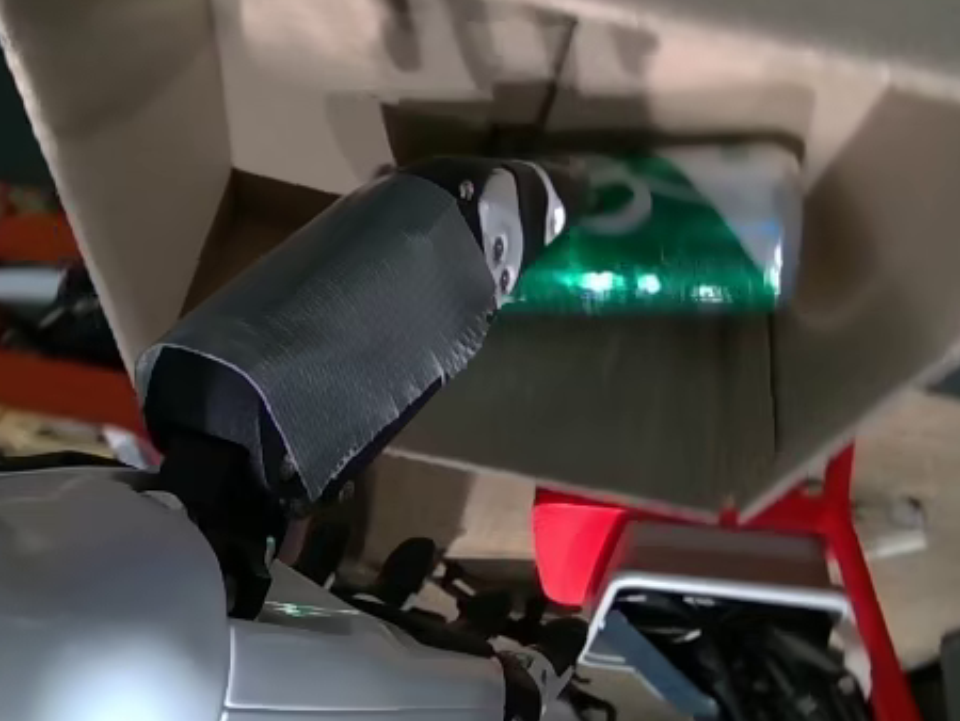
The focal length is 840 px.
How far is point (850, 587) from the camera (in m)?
0.992
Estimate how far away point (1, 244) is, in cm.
141.0
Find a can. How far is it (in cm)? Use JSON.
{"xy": [658, 235], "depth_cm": 24.6}
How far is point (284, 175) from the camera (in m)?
0.317
